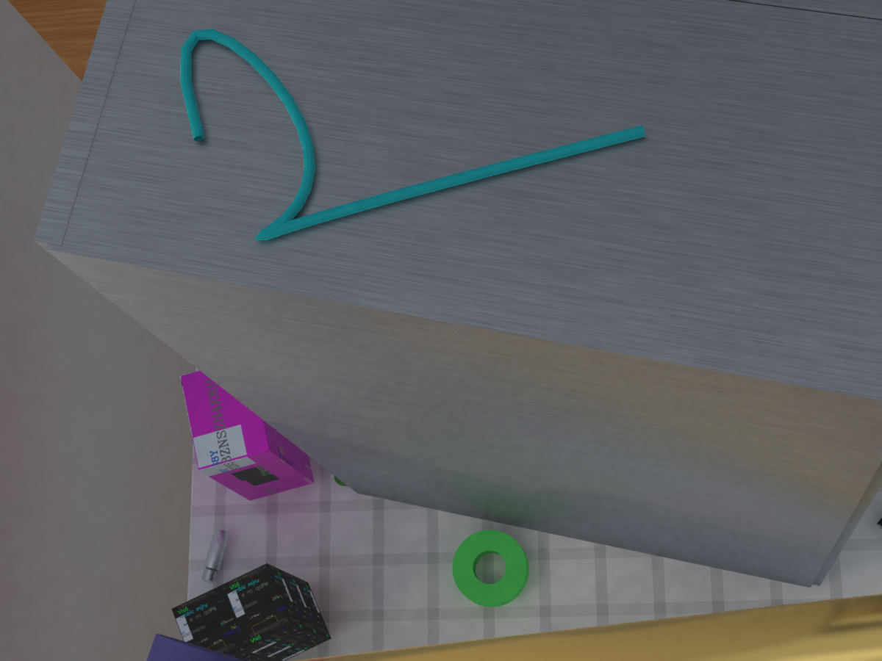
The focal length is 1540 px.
the plug at (214, 555) vs point (643, 208) farther: The plug at (214, 555).
distance the plug at (214, 555) to the box at (255, 617): 175 millimetres.
the box at (255, 617) distance from viewpoint: 1359 millimetres.
point (236, 217) depth: 797 millimetres.
which nearer point (863, 177) vs point (618, 461): Point (863, 177).
sensor-to-point (430, 295) distance: 768 millimetres.
point (765, 49) depth estimate: 774 millimetres.
distance from camera to point (212, 474): 1413 millimetres.
